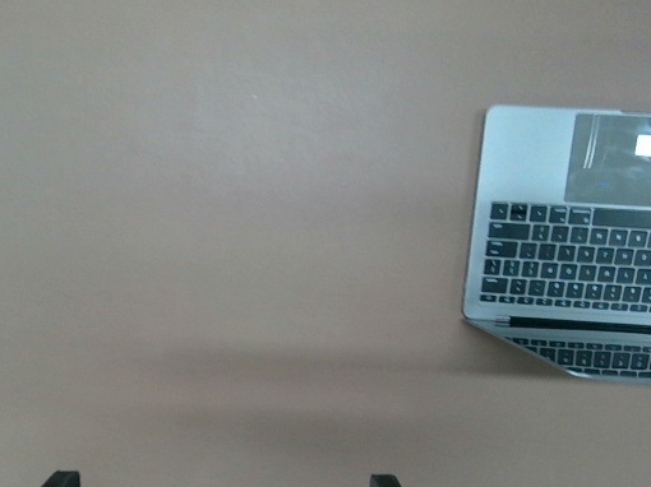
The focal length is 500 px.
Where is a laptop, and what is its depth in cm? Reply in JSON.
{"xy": [564, 267], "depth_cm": 49.1}
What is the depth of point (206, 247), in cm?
51.3
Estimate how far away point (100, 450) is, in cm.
55.4
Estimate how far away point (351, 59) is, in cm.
47.7
